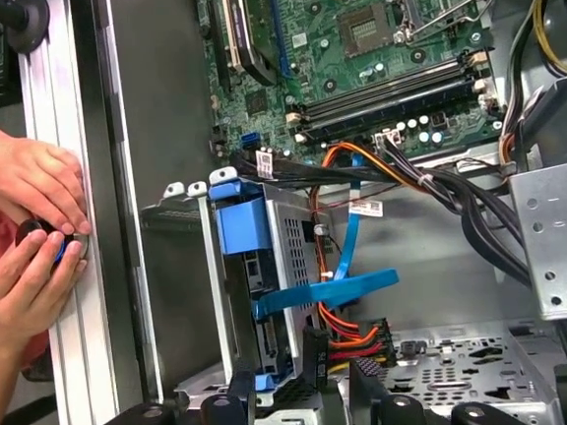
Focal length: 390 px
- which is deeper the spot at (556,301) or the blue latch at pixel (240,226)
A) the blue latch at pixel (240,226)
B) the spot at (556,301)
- A) the blue latch at pixel (240,226)
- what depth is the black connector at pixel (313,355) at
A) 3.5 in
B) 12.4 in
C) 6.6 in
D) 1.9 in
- C) 6.6 in
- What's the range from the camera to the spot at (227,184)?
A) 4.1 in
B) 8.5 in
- B) 8.5 in
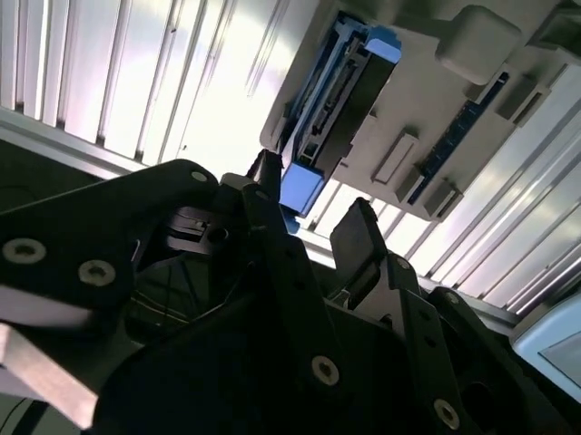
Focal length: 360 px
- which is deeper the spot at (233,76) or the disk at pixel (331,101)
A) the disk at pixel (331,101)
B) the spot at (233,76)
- B) the spot at (233,76)
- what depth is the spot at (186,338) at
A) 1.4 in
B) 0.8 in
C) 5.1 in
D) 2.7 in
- D) 2.7 in
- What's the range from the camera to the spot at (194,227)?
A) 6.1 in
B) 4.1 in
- B) 4.1 in
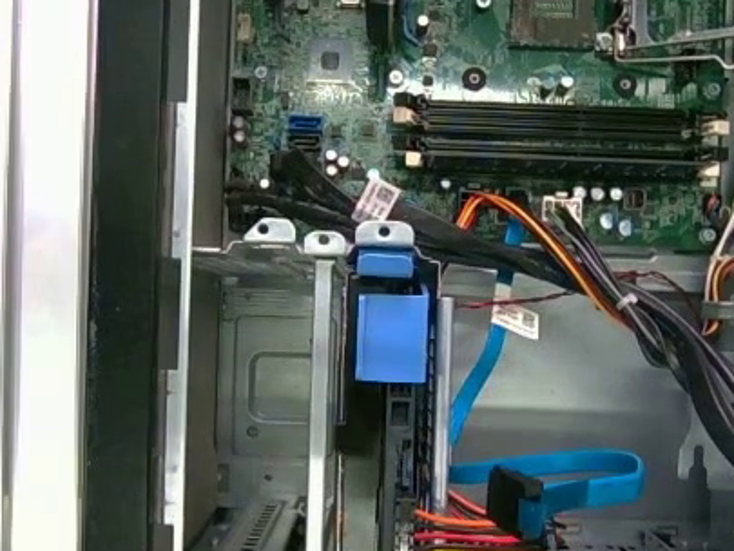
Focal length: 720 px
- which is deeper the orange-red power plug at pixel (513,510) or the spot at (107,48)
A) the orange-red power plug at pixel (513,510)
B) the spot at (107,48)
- B) the spot at (107,48)
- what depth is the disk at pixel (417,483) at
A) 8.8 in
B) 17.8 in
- A) 8.8 in
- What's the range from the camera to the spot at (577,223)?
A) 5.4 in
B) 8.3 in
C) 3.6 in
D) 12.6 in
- D) 12.6 in
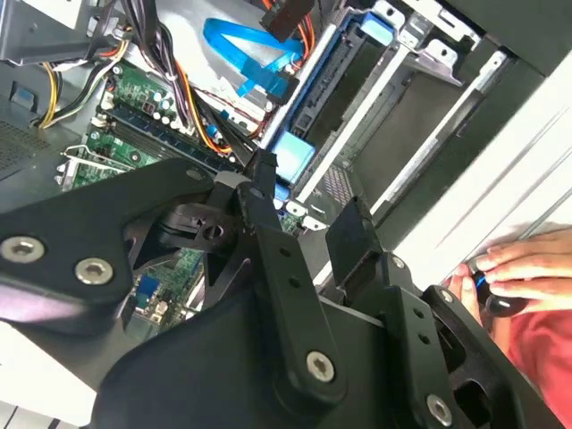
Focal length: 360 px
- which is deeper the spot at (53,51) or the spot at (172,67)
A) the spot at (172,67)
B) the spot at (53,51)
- A) the spot at (172,67)
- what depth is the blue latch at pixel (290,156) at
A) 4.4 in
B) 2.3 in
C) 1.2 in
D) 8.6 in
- D) 8.6 in
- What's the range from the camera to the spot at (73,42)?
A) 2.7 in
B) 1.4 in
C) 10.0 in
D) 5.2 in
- C) 10.0 in
